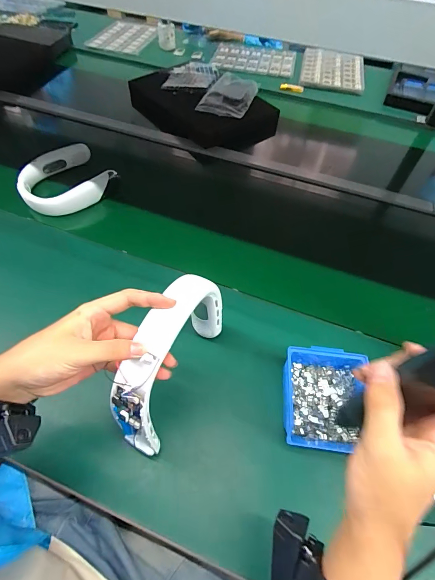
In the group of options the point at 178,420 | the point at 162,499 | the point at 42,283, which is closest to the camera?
the point at 162,499

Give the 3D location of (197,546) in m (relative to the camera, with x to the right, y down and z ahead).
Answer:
(-0.025, 0.314, 0.384)

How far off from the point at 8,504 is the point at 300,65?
5.262 feet

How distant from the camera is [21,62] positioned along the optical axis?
1227 millimetres

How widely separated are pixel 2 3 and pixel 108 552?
6.769 feet

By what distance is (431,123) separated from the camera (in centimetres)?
106.9

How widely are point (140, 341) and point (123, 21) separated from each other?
1.623 meters

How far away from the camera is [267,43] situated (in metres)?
1.353

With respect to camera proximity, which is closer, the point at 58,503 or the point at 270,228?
the point at 58,503

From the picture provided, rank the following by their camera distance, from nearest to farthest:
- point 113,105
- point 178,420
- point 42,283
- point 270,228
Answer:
point 178,420 → point 42,283 → point 113,105 → point 270,228

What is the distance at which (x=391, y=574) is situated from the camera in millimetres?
236

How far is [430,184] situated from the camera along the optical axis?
1.630m

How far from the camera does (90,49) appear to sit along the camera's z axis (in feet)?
4.107

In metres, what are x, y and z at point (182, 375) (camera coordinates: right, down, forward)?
(-0.058, 0.142, 0.521)

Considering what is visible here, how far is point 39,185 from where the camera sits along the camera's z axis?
0.748 metres

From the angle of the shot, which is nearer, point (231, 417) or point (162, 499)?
point (162, 499)

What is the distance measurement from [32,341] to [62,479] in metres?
0.240

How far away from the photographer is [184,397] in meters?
0.505

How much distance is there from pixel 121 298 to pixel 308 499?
0.346m

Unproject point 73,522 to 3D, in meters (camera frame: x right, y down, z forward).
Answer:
(-0.231, 0.371, 0.502)

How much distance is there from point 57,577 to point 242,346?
0.379 meters

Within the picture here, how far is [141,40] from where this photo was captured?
1.310 meters

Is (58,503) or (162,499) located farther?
(58,503)
